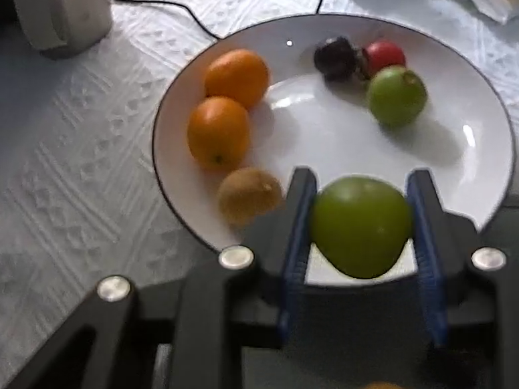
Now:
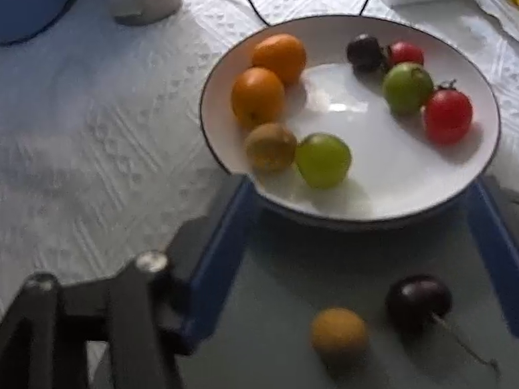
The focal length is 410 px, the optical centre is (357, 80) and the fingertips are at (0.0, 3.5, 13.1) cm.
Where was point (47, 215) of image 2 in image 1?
[3, 314]
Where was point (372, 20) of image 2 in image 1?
[332, 17]
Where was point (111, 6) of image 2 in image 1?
[30, 39]
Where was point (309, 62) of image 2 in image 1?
[273, 79]
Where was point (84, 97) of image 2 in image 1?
[17, 156]
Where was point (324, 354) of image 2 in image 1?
out of view
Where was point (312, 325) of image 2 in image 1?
out of view
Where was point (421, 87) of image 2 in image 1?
[415, 94]
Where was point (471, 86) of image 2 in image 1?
[464, 82]
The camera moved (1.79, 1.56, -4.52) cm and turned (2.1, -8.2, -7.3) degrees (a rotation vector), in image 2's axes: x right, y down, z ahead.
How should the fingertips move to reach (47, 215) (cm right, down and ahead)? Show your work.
Match in image 1: (3, 314)
Lens distortion: too large to triangulate
Estimated depth ≈ 17.8 cm
Right of the camera ≈ -18.1 cm
Down from the camera ≈ 7.9 cm
From the fingertips = (right, down, depth) - fingertips = (-18.1, 7.9, 17.8) - (0.0, 3.5, 13.1) = (-18.1, 4.4, 4.7) cm
Would closing now pinch that exact spot? no
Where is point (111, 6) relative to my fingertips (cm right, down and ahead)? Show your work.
Match in image 1: (30, 39)
Lens distortion: too large to triangulate
Estimated depth ≈ 28.1 cm
Right of the camera ≈ -19.7 cm
Down from the camera ≈ -5.9 cm
From the fingertips = (right, down, depth) - fingertips = (-19.7, -5.9, 28.1) - (0.0, 3.5, 13.1) = (-19.7, -9.4, 15.0) cm
Would closing now pinch that exact spot? no
